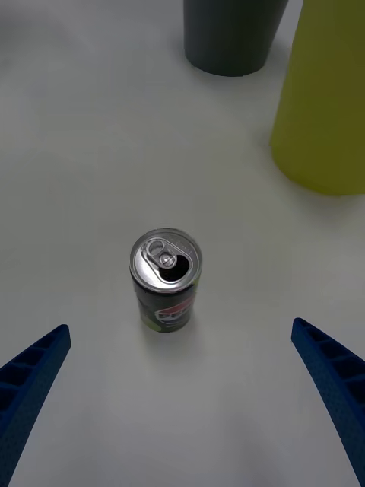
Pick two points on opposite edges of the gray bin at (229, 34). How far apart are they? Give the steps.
Physical size ≈ 15.5 cm
Edges: (184, 38), (274, 38)
Apparent size = 274 - 184 = 90 px
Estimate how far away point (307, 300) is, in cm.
30.8
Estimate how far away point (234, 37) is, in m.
0.470
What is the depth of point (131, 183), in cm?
37.5
